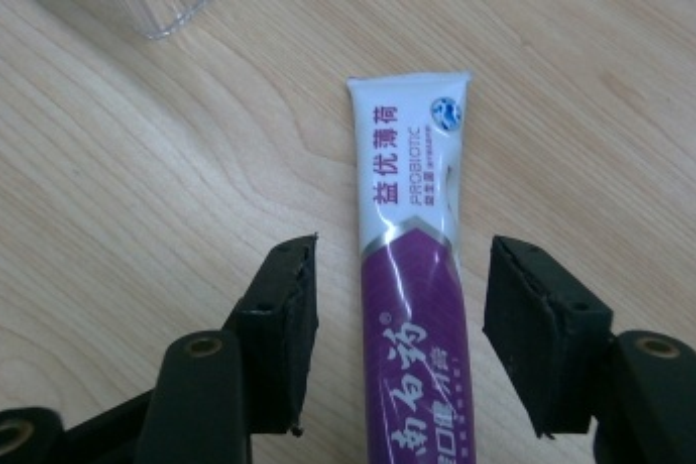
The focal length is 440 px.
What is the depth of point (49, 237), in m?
0.149
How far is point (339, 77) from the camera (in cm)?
17.2
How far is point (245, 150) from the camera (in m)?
0.162
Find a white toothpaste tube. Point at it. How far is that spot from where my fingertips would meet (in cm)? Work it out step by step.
Where the fingertips would meet: at (400, 275), depth ≈ 11.2 cm
White toothpaste tube: at (410, 105), depth ≈ 15.4 cm
Ahead = object depth - fingertip depth = 15.4 - 11.2 = 4.2 cm
Right of the fingertips ≈ 0.7 cm
Down from the fingertips ≈ -5.7 cm
Total distance = sqrt(ahead^2 + right^2 + down^2) = sqrt(4.2^2 + 0.7^2 + (-5.7)^2) = 7.1 cm
